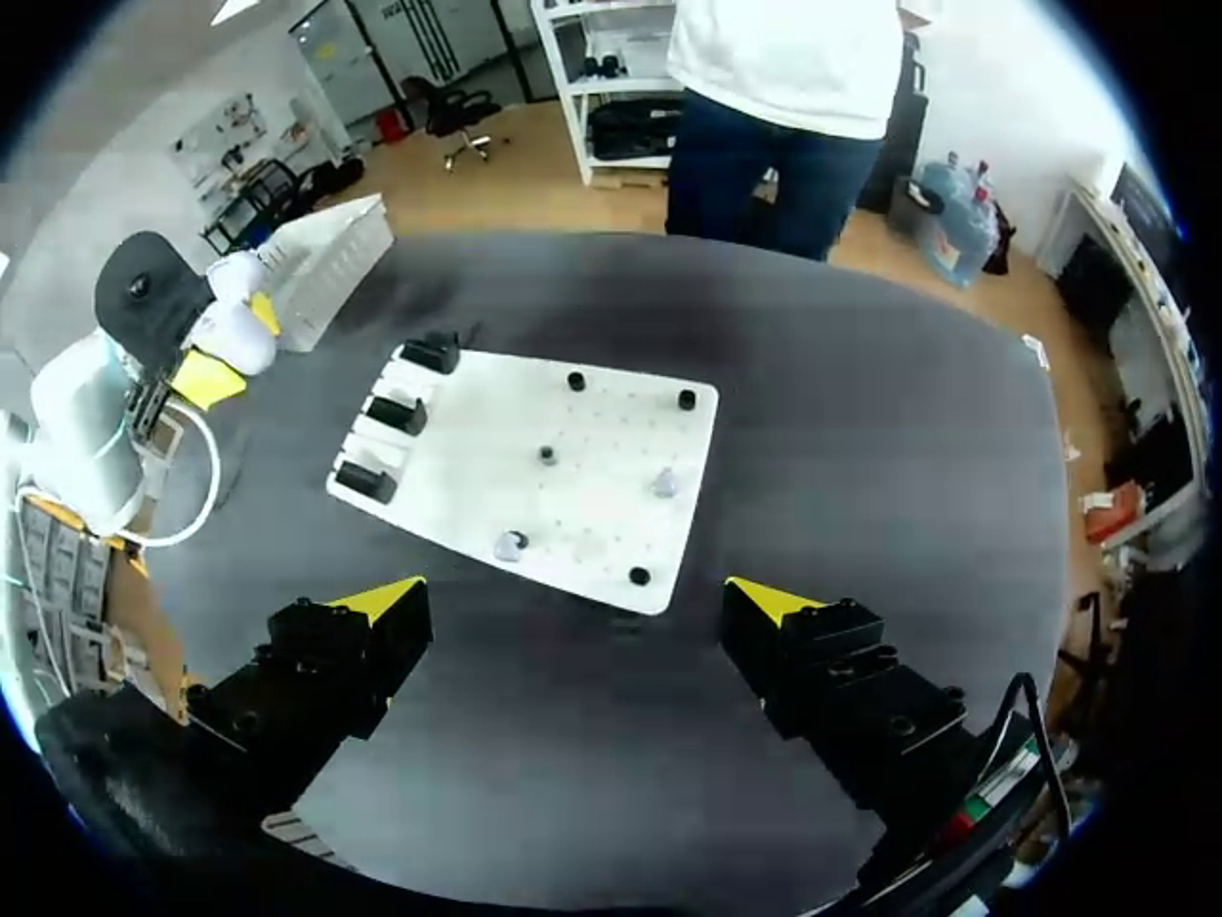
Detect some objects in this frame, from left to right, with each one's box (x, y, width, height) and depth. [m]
white plastic basket: [258, 195, 135, 157]; 0.410 m
white pegboard: [327, 352, 391, 263]; 0.263 m
black plastic clip: [336, 462, 61, 42]; 0.270 m
black plastic clip: [367, 397, 61, 39]; 0.294 m
black plastic clip: [401, 332, 59, 42]; 0.312 m
black bag: [588, 97, 94, 63]; 1.491 m

